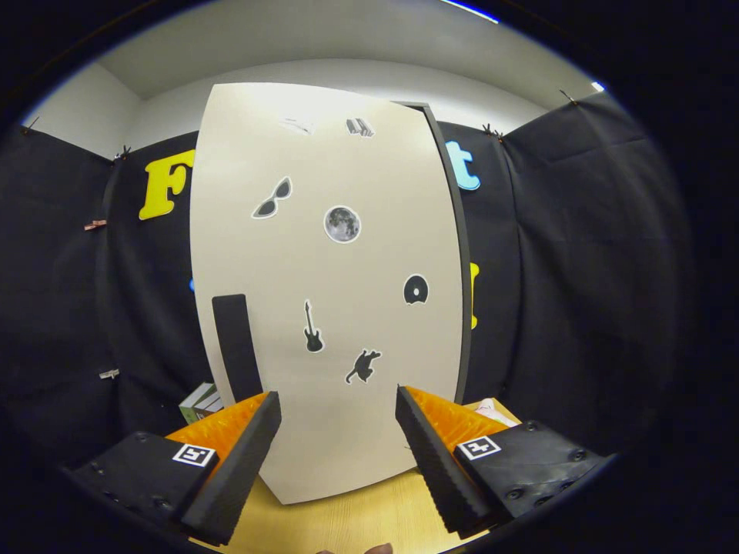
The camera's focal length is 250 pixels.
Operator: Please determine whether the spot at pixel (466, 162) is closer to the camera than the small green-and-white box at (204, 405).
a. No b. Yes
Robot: a
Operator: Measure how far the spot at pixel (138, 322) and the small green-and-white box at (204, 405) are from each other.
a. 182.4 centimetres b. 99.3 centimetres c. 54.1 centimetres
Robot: c
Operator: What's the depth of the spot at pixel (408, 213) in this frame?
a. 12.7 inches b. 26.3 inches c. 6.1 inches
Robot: a
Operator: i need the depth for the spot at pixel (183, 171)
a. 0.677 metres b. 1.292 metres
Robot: a
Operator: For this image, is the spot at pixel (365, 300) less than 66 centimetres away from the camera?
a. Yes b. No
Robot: a
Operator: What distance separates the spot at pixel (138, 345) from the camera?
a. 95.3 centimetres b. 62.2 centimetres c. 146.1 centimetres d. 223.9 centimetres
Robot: b
